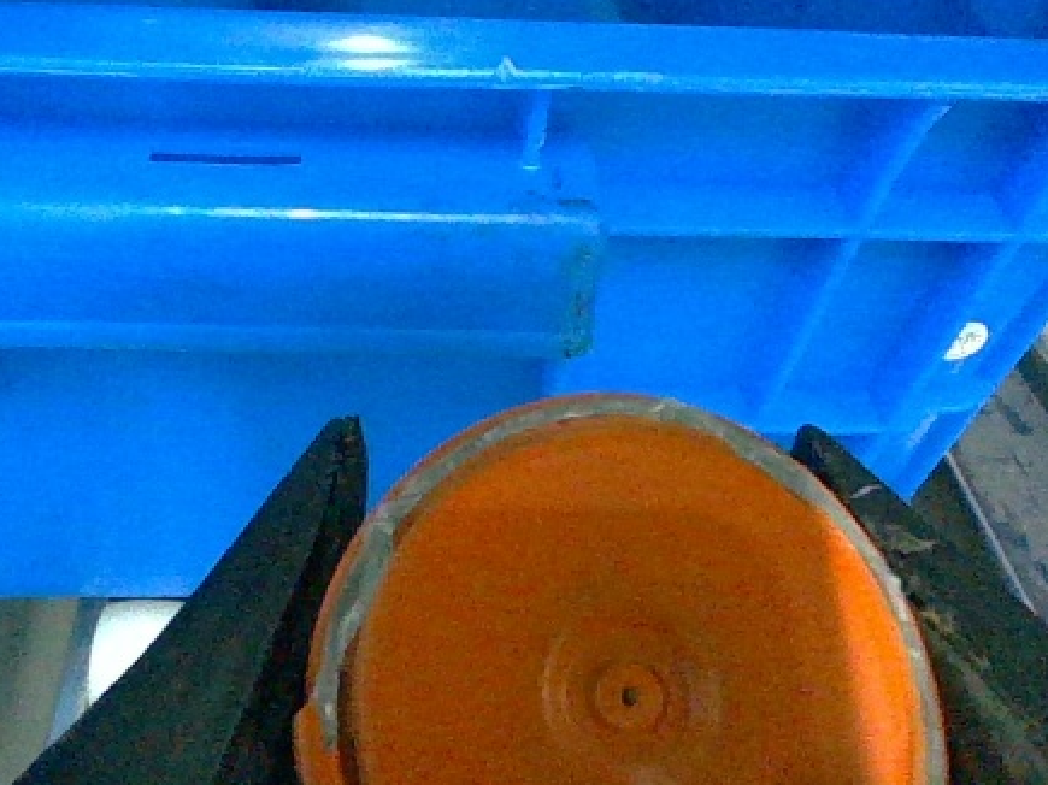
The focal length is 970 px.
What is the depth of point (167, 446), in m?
0.174
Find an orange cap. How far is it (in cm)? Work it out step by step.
Location: (625, 656)
Edge pixels: (319, 620), (911, 620)
Size in the image = 911 - 319 = 592 px
True size: about 4.1 cm
Depth = focal length * true size / size in the image = 970 * 4.1 / 592 = 6.7 cm
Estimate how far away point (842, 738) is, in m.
0.063
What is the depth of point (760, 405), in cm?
17.9
